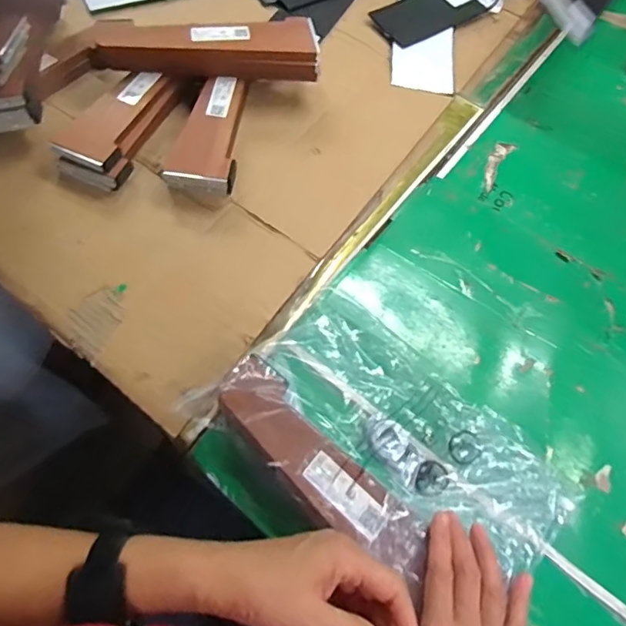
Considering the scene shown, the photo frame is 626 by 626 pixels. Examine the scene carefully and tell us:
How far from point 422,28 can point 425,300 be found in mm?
494

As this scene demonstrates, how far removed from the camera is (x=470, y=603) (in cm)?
44.6

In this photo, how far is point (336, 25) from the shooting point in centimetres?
79.5

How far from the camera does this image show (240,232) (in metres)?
0.635

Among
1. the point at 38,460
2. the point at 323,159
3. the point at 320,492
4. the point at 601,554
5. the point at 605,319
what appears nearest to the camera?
the point at 320,492

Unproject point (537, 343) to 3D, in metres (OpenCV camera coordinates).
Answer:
(0.256, 0.029, 0.617)

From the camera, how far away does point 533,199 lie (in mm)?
707

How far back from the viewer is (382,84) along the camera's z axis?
30.01 inches

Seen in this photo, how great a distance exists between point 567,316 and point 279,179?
1.282 ft

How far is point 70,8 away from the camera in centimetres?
73.7

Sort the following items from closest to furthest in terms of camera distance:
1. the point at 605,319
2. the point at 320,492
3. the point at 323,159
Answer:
the point at 320,492, the point at 605,319, the point at 323,159

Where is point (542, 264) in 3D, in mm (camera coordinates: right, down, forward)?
(289, -66, 662)

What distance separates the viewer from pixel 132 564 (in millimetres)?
363

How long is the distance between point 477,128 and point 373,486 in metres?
0.536

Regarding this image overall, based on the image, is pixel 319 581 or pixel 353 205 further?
pixel 353 205

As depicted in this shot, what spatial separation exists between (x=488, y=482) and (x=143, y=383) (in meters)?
0.355

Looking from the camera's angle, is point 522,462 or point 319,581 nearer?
point 319,581

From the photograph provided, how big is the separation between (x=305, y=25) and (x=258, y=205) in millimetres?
271

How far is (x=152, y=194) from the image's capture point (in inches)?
25.22

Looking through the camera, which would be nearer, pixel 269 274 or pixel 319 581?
pixel 319 581

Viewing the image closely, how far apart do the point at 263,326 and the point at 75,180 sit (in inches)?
12.36

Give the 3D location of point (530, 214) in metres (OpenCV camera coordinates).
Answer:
(0.293, -0.137, 0.694)

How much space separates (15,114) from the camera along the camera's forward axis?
59.3 centimetres
